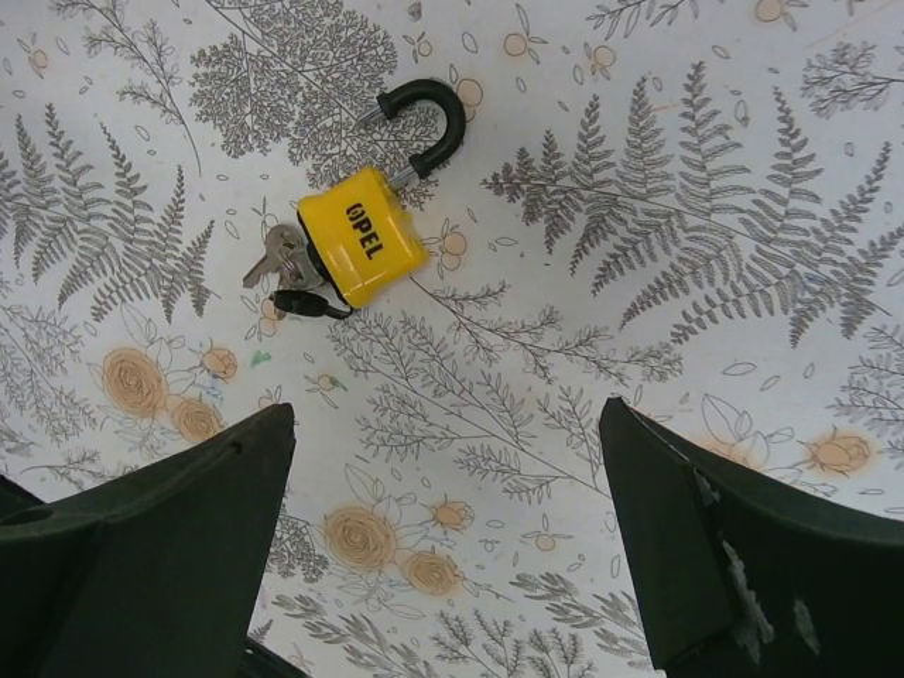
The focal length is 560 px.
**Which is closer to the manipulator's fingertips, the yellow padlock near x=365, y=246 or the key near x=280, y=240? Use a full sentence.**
Between the yellow padlock near x=365, y=246 and the key near x=280, y=240, the closer to the fingers is the yellow padlock.

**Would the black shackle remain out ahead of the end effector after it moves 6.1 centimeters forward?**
Yes

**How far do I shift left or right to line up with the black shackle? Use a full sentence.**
In the left-right direction, the black shackle is displaced from the claw by 2.2 centimeters to the left.

